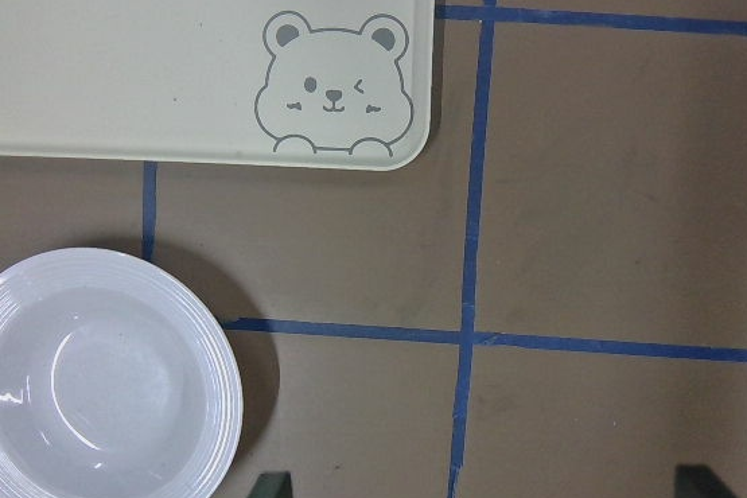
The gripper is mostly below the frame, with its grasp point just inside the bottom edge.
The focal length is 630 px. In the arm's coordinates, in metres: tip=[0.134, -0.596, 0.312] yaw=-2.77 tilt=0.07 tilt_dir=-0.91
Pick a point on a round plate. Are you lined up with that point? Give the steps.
Round plate: pixel (121, 390)
Going straight down, the gripper lands at: (459, 316)
Gap right in the image ≈ -0.259 m
Gap up in the image ≈ -0.053 m
Image right, in the arm's axes = (cos(yaw), sin(yaw)) = (cos(-2.77), sin(-2.77)) = (-0.932, -0.363)
Image up, in the arm's axes = (-sin(yaw), cos(yaw)) = (0.363, -0.932)
Move = gap right * image right + gap up * image up = -0.259 * (-0.932, -0.363) + (-0.053) * (0.363, -0.932) = (0.222, 0.143) m
Goal = tip + move = (0.134, -0.596) + (0.222, 0.143) = (0.356, -0.453) m
Distance to move = sqrt(0.222^2 + 0.143^2) = 0.264 m
Lined up (within 0.02 m)? 0.264 >= 0.02, so no
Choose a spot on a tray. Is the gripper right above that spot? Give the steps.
Tray: pixel (264, 49)
Going straight down, the gripper lands at: (459, 316)
Gap right in the image ≈ -0.138 m
Gap up in the image ≈ 0.199 m
Image right, in the arm's axes = (cos(yaw), sin(yaw)) = (cos(-2.77), sin(-2.77)) = (-0.932, -0.363)
Image up, in the arm's axes = (-sin(yaw), cos(yaw)) = (0.363, -0.932)
Move = gap right * image right + gap up * image up = -0.138 * (-0.932, -0.363) + 0.199 * (0.363, -0.932) = (0.201, -0.135) m
Goal = tip + move = (0.134, -0.596) + (0.201, -0.135) = (0.335, -0.731) m
Distance to move = sqrt(0.201^2 + (-0.135)^2) = 0.242 m
Lined up (within 0.02 m)? 0.242 >= 0.02, so no
